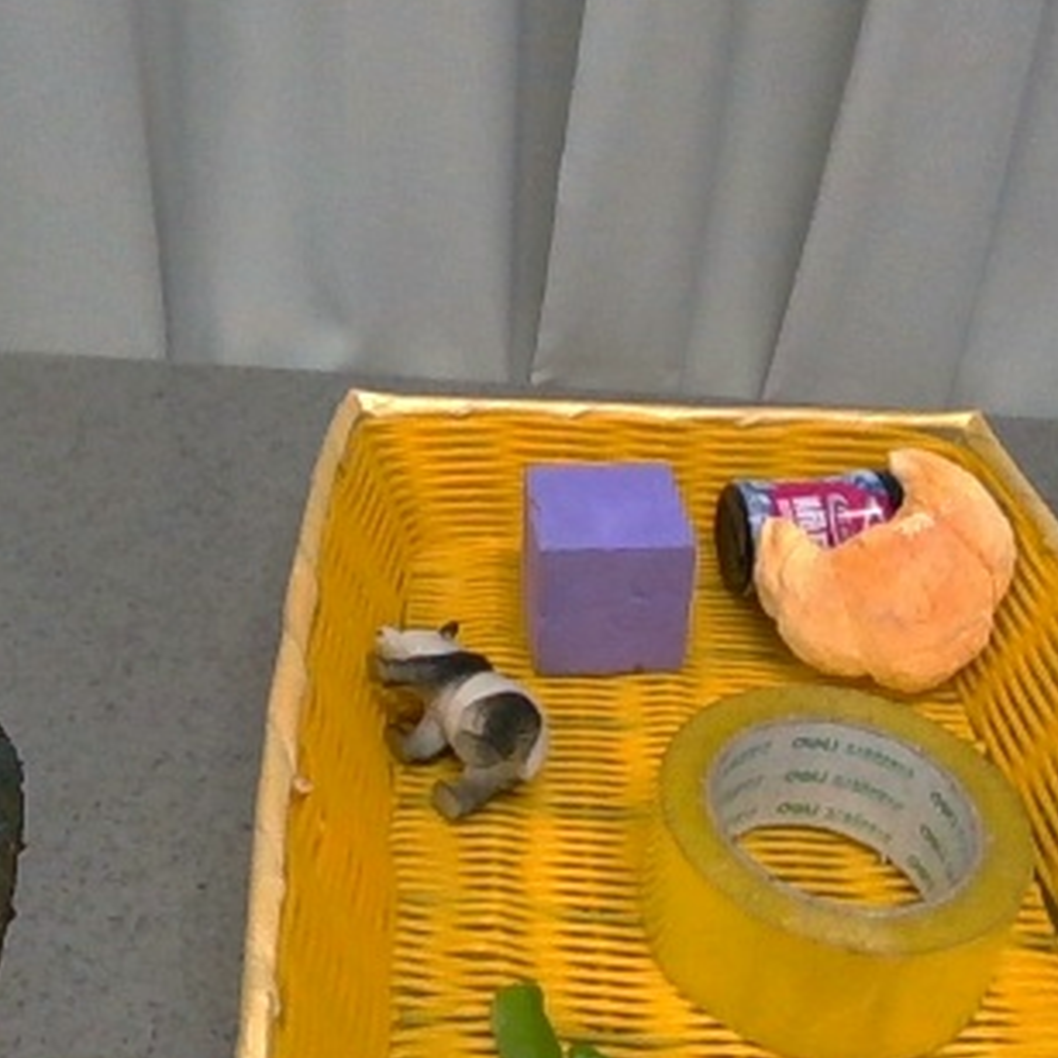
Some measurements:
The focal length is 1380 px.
### Fingers open to 8 cm. Is the tape narrow enough for them?
Nope.

### Assuming the camera doesn't move, which way should the tape be pushed sideways so it sits in the horizontal centre of the image?
Left.

